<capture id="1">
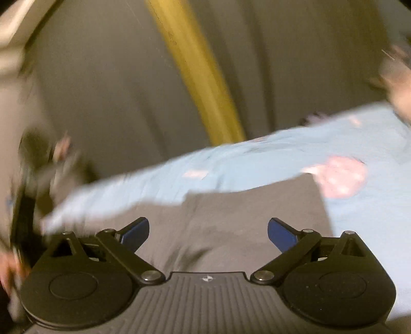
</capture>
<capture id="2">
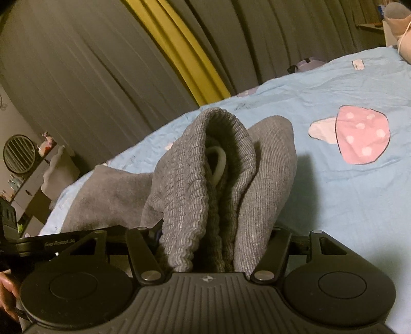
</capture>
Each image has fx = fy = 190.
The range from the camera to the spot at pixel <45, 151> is 1561 mm.
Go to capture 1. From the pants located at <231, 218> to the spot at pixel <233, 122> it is 1018 mm.
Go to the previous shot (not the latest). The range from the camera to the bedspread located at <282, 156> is 489 mm.
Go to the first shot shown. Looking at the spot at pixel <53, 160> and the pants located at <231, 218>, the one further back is the spot at pixel <53, 160>.
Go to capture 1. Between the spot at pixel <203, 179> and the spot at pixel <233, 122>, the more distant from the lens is the spot at pixel <233, 122>.
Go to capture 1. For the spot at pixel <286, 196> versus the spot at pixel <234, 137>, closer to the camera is the spot at pixel <286, 196>.
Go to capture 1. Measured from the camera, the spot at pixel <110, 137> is 1564 mm away.
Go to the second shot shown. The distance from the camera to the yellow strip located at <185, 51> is 953 mm.
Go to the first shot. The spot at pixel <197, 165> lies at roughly 645 mm from the camera.
